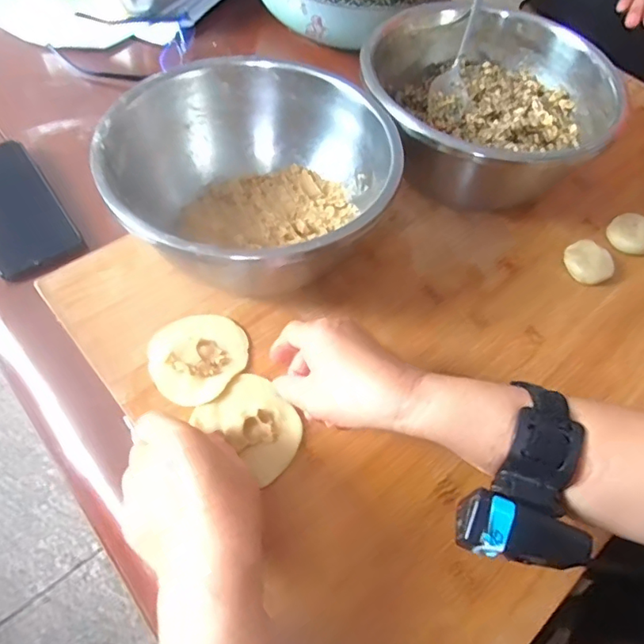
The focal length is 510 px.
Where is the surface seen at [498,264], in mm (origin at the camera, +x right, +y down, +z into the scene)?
(167, -54, 478)

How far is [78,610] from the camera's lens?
2.336ft

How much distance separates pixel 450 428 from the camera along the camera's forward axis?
0.970 ft

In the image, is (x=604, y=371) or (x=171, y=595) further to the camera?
(x=604, y=371)

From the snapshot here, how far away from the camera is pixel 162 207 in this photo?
43.4 centimetres

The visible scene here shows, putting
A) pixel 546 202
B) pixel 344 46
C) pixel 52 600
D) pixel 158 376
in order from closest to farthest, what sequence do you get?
pixel 158 376
pixel 546 202
pixel 344 46
pixel 52 600

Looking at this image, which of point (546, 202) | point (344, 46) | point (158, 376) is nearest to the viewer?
point (158, 376)

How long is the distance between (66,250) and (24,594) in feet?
1.719

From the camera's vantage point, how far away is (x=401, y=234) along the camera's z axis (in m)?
0.496

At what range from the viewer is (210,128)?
44.3 cm

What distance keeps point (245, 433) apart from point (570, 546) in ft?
0.719

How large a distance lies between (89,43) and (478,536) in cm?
69.6

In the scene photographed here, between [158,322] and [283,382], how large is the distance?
136mm

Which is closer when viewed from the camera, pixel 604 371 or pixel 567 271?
pixel 604 371

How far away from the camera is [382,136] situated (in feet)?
1.439

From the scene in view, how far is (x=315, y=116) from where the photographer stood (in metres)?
0.487

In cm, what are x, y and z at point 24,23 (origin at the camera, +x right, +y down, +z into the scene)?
(-37.3, -37.4, 66.4)

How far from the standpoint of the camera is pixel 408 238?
0.494m

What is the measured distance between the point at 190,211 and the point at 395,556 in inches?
13.50

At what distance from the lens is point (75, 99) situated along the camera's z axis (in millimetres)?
613

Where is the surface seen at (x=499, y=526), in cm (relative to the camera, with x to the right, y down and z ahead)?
(9.8, 11.3, 28.0)

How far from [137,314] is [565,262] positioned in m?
0.388

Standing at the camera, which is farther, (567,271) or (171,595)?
(567,271)
